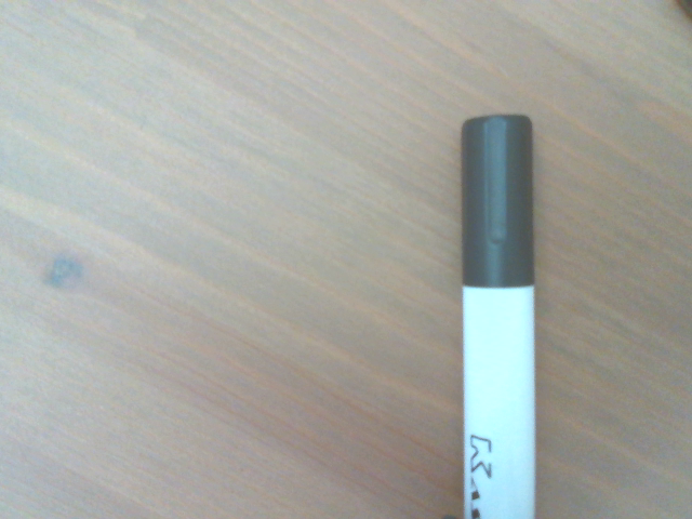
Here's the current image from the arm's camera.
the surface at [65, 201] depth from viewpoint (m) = 0.157
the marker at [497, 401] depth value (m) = 0.146
